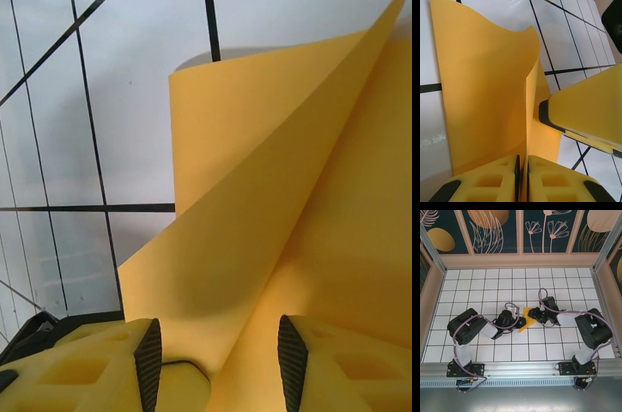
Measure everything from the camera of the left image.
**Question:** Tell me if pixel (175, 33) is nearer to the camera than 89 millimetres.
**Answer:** no

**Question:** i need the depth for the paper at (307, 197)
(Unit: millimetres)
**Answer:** 95 millimetres

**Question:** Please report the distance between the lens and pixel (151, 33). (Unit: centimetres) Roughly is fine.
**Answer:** 14 centimetres

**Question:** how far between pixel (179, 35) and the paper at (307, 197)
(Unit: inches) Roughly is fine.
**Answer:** 3 inches

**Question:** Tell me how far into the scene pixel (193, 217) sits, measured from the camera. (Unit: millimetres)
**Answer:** 97 millimetres

